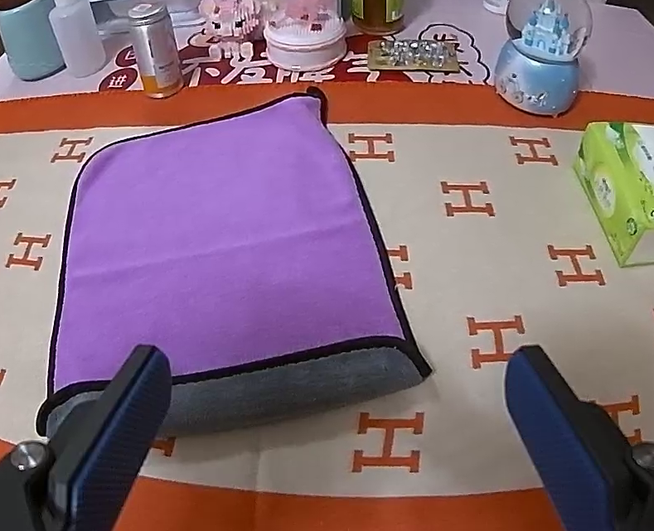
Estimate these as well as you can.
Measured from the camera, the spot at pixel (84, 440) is 91 mm away.
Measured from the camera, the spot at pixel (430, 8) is 685 mm away.
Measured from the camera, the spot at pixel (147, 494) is 318 mm away.
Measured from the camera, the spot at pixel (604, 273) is 405 mm away.
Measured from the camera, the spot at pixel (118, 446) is 98 mm away.
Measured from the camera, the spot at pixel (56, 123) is 563 mm away.
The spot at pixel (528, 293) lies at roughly 399 mm from the camera.
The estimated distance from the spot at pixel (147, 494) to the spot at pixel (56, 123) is 472 mm.
